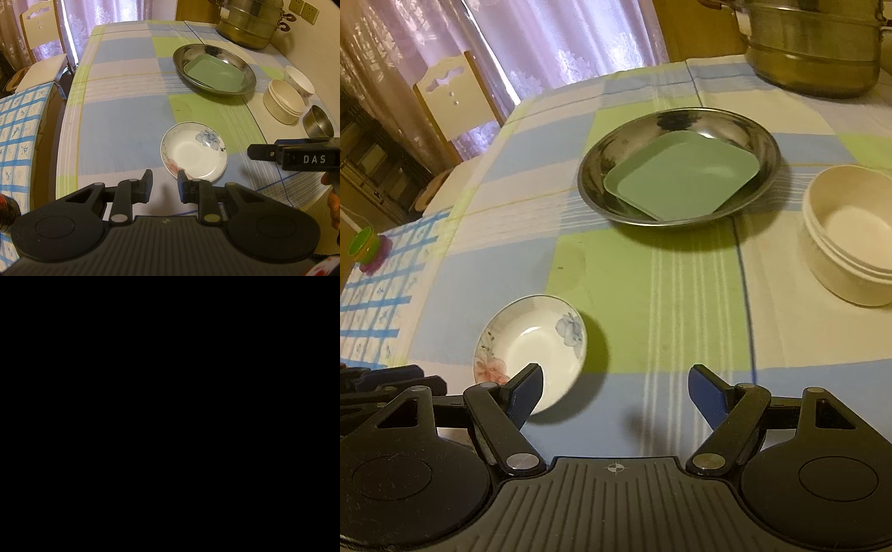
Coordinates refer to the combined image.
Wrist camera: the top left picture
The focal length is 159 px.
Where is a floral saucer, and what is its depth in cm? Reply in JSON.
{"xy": [194, 152], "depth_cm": 25.1}
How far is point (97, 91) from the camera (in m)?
0.309
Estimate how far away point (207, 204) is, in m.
0.071
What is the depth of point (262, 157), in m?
0.156
